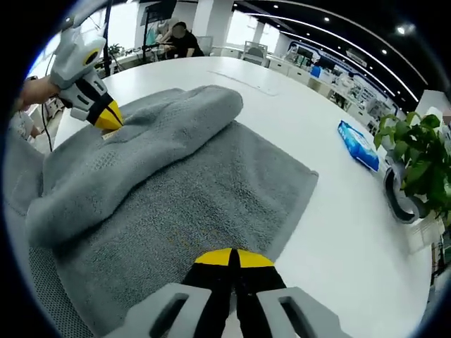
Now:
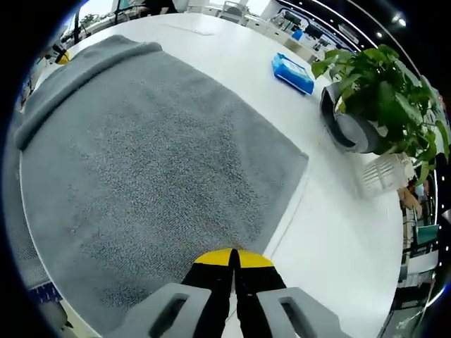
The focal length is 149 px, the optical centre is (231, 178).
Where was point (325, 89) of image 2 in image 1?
[392, 168]
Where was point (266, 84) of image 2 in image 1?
[355, 174]
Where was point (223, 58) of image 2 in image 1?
[316, 141]
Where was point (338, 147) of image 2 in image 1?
[396, 219]
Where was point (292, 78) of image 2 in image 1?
[365, 158]
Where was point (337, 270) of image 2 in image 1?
out of view
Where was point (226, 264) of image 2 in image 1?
on the gripper
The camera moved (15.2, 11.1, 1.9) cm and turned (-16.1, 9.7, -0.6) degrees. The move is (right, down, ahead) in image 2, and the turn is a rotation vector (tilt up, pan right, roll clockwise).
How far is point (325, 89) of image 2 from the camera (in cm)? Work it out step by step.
Same point in image 1: (392, 168)
Lens distortion: too large to triangulate
Depth ≈ 23.1 cm
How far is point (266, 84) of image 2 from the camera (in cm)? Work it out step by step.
Same point in image 1: (355, 174)
Lens distortion: too large to triangulate
Depth ≈ 24.6 cm
